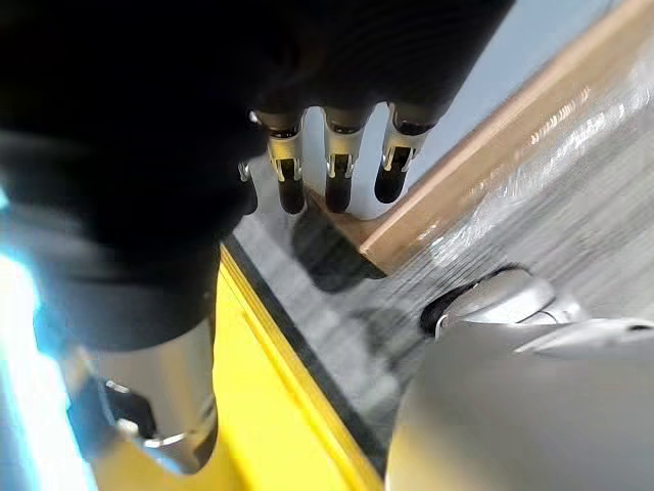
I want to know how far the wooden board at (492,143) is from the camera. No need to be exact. 16 in.
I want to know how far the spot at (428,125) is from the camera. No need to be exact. 4 in.
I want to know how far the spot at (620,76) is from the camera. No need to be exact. 19 in.
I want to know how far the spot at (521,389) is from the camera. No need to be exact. 6 in.
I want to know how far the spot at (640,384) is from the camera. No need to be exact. 5 in.
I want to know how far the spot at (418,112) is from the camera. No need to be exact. 3 in.
